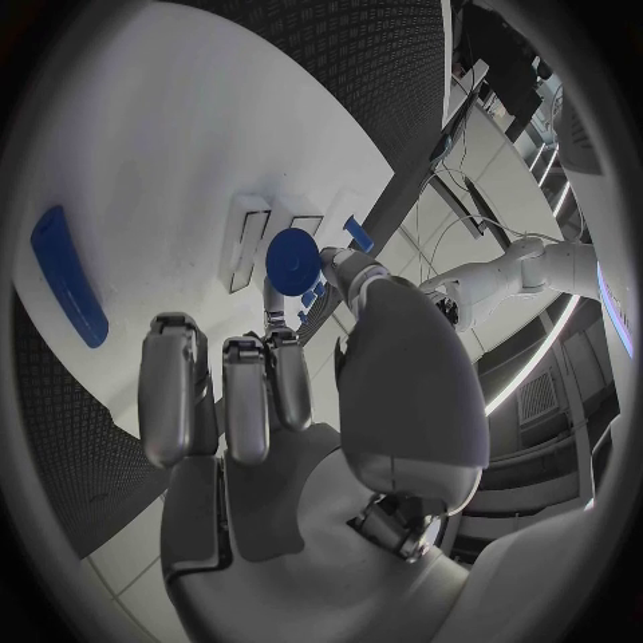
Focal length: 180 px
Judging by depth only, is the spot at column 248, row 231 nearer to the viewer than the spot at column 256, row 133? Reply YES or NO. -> NO
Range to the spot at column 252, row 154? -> 0.073 meters
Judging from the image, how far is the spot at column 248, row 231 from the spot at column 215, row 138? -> 0.044 meters
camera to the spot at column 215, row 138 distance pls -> 0.054 meters
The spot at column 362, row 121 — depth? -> 0.112 meters
